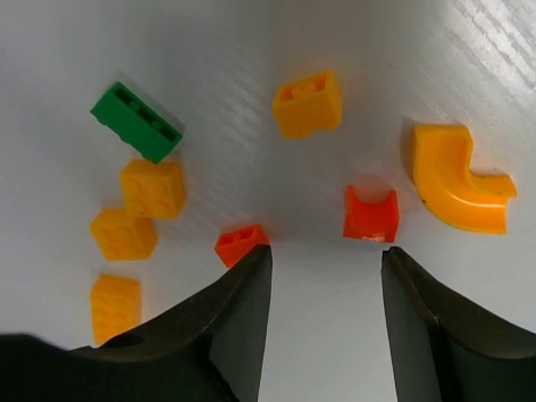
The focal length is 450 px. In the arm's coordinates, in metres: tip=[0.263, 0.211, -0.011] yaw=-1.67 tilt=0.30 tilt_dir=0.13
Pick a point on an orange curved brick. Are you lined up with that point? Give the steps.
Orange curved brick: pixel (369, 222)
Going straight down, the gripper lands at: (327, 238)
Gap right in the picture ≈ 0.013 m
Gap up in the picture ≈ 0.016 m
Picture right, in the arm's axes = (cos(yaw), sin(yaw)) = (cos(-1.67), sin(-1.67)) = (-0.099, -0.995)
Picture up, in the arm's axes = (-sin(yaw), cos(yaw)) = (0.995, -0.099)
Move = gap right · picture right + gap up · picture up = 0.013 · (-0.099, -0.995) + 0.016 · (0.995, -0.099) = (0.015, -0.015) m
Target = tip + move = (0.263, 0.211) + (0.015, -0.015) = (0.278, 0.196) m
Distance to move = √(0.015² + (-0.015)²) = 0.021 m
Lined up (within 0.02 m)? 0.021 ≥ 0.02, so no
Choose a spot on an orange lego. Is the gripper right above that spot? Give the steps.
Orange lego: pixel (309, 103)
Going straight down, the gripper lands at: (327, 238)
Gap right in the picture ≈ -0.003 m
Gap up in the picture ≈ 0.055 m
Picture right, in the arm's axes = (cos(yaw), sin(yaw)) = (cos(-1.67), sin(-1.67)) = (-0.099, -0.995)
Picture up, in the arm's axes = (-sin(yaw), cos(yaw)) = (0.995, -0.099)
Move = gap right · picture right + gap up · picture up = -0.003 · (-0.099, -0.995) + 0.055 · (0.995, -0.099) = (0.055, -0.002) m
Target = tip + move = (0.263, 0.211) + (0.055, -0.002) = (0.318, 0.209) m
Distance to move = √(0.055² + (-0.002)²) = 0.055 m
Lined up (within 0.02 m)? 0.055 ≥ 0.02, so no
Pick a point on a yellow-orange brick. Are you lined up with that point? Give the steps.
Yellow-orange brick: pixel (115, 295)
Going straight down, the gripper lands at: (327, 238)
Gap right in the picture ≈ -0.082 m
Gap up in the picture ≈ -0.028 m
Picture right, in the arm's axes = (cos(yaw), sin(yaw)) = (cos(-1.67), sin(-1.67)) = (-0.099, -0.995)
Picture up, in the arm's axes = (-sin(yaw), cos(yaw)) = (0.995, -0.099)
Move = gap right · picture right + gap up · picture up = -0.082 · (-0.099, -0.995) + (-0.028) · (0.995, -0.099) = (-0.020, 0.084) m
Target = tip + move = (0.263, 0.211) + (-0.020, 0.084) = (0.243, 0.295) m
Distance to move = √((-0.020)² + 0.084²) = 0.086 m
Lined up (within 0.02 m)? 0.086 ≥ 0.02, so no
